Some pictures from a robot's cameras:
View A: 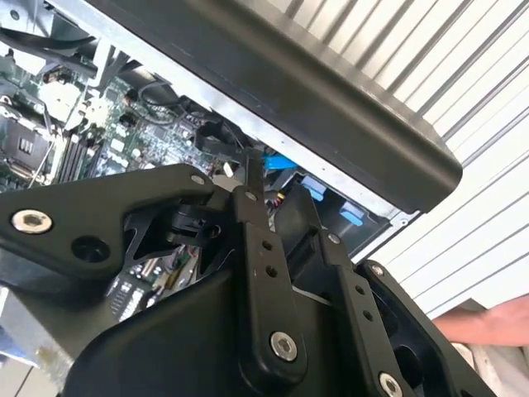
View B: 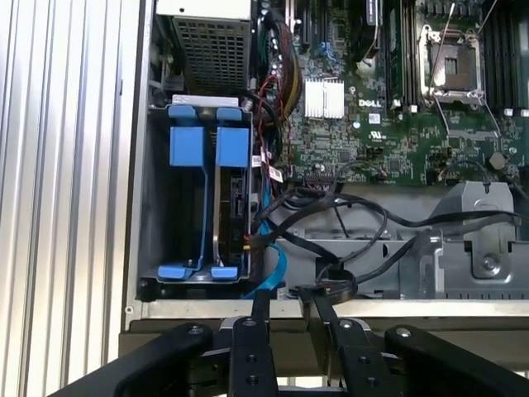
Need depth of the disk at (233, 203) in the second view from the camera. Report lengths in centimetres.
21.8 cm.
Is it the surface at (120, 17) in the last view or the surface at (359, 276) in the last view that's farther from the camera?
I think the surface at (120, 17) in the last view.
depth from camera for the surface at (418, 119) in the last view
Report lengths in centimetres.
38.2 cm.
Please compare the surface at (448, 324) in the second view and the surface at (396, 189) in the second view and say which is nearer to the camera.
The surface at (448, 324) in the second view is closer.
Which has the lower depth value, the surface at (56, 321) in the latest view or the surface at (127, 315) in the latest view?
The surface at (127, 315) in the latest view is closer.
